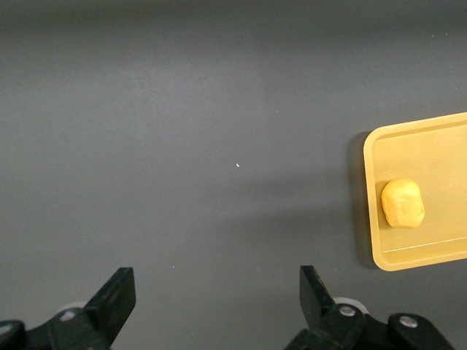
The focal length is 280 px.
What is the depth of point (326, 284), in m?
0.54
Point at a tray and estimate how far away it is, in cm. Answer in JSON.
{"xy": [438, 146], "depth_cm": 49.6}
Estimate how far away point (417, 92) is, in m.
0.48
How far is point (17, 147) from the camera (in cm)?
47.6
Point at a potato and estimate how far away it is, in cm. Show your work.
Location: (401, 203)
Edge pixels: (397, 179), (407, 227)
Span in the image = sqrt((407 - 397)**2 + (227 - 179)**2) = 49 px
Actual span ~ 8.1 cm
Depth = focal length * actual span / span in the image = 280 * 8.1 / 49 = 46.3 cm
